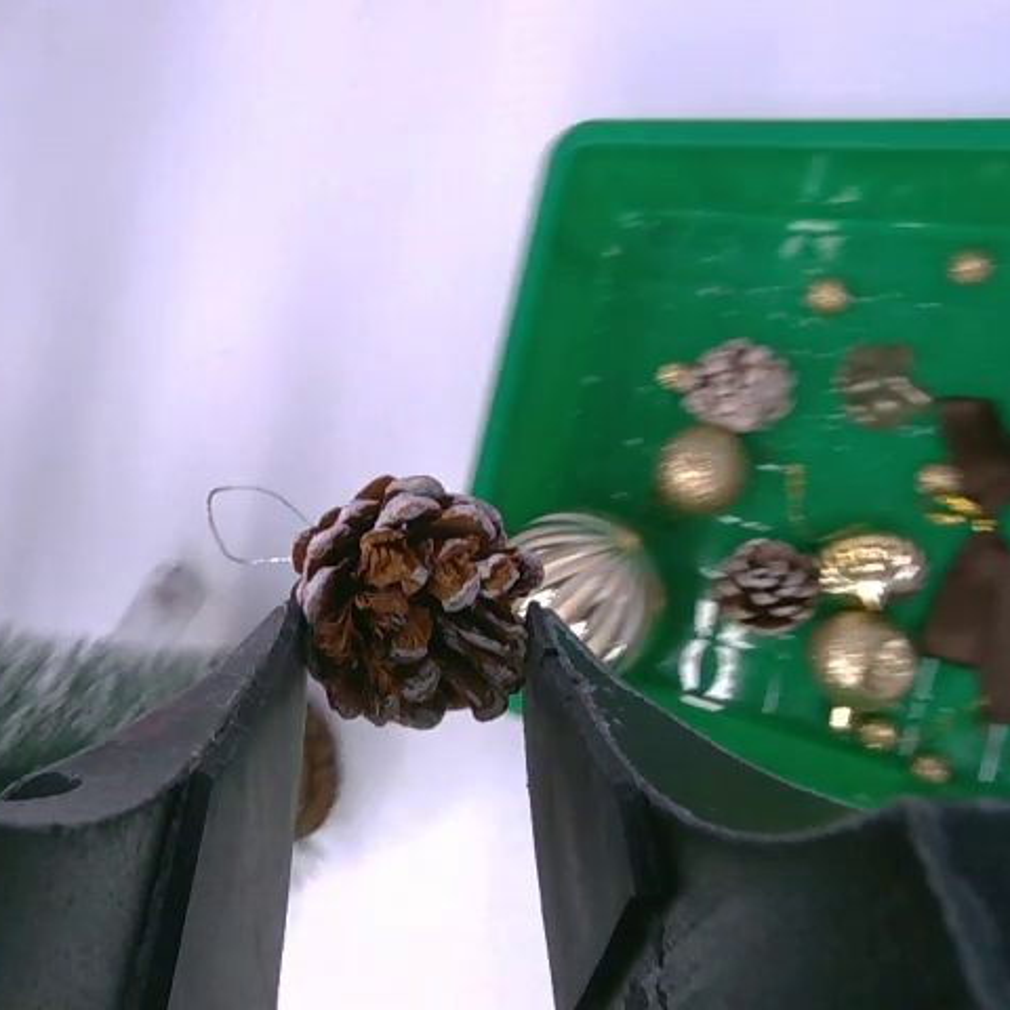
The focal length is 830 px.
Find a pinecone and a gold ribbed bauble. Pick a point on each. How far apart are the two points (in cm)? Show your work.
Pinecone: at (411, 579), depth ≈ 13.1 cm
Gold ribbed bauble: at (865, 661), depth ≈ 30.3 cm
Gap across the image ≈ 16.8 cm
Depth gap = 30.3 - 13.1 = 17.2 cm
Total distance = sqrt(gap across the image^2 + depth gap^2) = sqrt(16.8^2 + 17.2^2) = 24.0 cm
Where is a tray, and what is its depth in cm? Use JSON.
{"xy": [682, 236], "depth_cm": 37.7}
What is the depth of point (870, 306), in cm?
33.7
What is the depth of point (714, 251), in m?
0.370
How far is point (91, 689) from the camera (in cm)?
31.2
